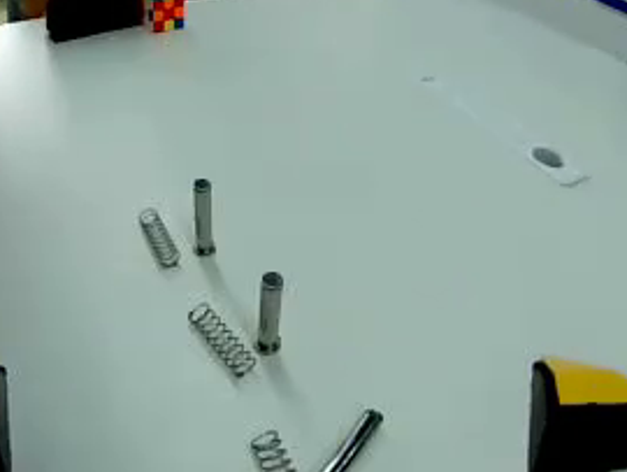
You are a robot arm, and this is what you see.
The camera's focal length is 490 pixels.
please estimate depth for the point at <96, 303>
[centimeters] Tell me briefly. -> Relative to the camera, the point at <96, 303> sits at a depth of 30 cm.
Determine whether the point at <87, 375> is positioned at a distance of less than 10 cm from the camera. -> No.
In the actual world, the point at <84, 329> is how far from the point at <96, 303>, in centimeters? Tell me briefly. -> The point at <84, 329> and the point at <96, 303> are 2 cm apart.
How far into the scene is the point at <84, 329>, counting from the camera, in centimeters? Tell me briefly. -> Seen from the camera, the point at <84, 329> lies at a depth of 28 cm.
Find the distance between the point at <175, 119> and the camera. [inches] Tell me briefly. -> Looking through the camera, the point at <175, 119> is about 19 in away.
